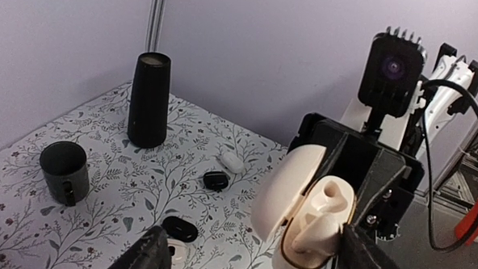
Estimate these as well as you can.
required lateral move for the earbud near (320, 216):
right
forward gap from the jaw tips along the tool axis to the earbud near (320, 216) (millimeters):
7
